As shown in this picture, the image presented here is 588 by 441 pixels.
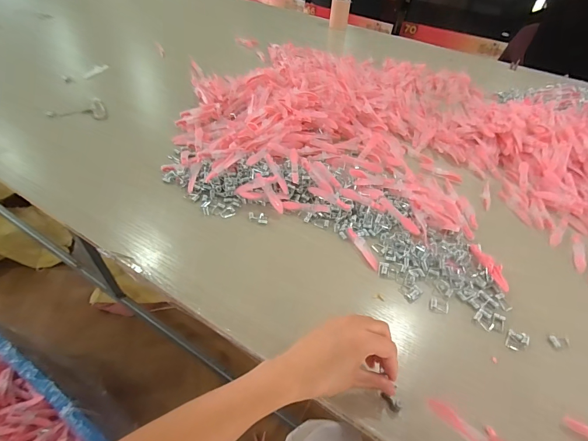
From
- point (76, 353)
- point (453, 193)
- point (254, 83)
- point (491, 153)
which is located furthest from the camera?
point (76, 353)

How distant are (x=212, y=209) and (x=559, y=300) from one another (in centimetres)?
50.5

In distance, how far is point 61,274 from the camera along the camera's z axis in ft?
4.05

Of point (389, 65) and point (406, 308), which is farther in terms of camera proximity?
point (389, 65)

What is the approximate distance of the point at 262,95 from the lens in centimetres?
69.6

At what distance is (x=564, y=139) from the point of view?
62.6 centimetres

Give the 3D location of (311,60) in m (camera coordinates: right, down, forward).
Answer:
(0.044, -0.405, 0.847)

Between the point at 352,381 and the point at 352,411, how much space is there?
0.06 metres

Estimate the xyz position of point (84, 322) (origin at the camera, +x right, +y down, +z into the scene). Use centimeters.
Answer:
(-73.6, 35.8, 117.5)

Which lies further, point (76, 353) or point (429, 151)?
point (76, 353)

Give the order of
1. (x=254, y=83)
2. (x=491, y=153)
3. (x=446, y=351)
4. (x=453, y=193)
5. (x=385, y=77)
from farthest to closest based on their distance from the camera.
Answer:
(x=385, y=77), (x=254, y=83), (x=491, y=153), (x=453, y=193), (x=446, y=351)

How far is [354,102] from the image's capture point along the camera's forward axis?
28.17 inches

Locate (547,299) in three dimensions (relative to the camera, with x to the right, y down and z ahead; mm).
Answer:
(336, 105, 442)

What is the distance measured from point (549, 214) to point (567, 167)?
4.31 inches

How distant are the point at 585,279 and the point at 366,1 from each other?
185.1 cm

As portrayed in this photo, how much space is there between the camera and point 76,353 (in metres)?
1.15

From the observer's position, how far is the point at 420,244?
489mm

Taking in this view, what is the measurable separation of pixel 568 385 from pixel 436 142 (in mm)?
462

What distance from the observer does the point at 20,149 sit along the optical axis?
1.26 meters

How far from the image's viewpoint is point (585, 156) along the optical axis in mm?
600

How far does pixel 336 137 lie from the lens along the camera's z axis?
68.5 centimetres

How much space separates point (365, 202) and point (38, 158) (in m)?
1.48

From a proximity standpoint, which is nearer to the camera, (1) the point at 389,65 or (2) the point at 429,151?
(2) the point at 429,151
